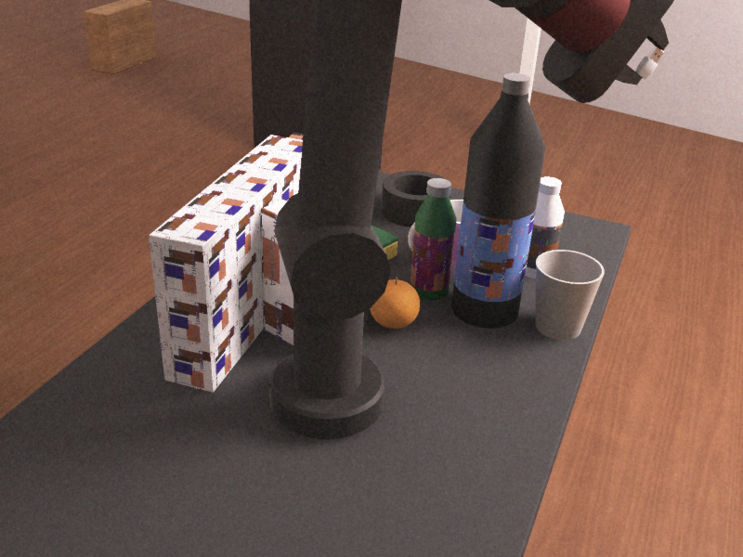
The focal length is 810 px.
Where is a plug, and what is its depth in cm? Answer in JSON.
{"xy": [649, 62], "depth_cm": 76.9}
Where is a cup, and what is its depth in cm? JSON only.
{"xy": [562, 297], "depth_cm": 97.8}
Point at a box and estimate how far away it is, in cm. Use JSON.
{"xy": [218, 265], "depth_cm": 85.0}
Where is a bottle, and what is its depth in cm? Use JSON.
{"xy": [434, 242], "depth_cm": 103.8}
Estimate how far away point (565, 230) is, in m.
1.274
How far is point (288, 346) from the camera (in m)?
0.982
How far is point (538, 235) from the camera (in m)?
1.111
